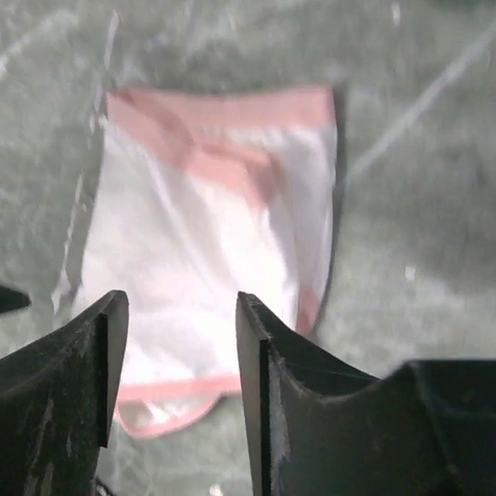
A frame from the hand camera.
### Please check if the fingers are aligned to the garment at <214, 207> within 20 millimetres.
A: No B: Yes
A

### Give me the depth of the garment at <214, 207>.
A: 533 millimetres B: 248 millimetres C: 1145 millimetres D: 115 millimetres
B

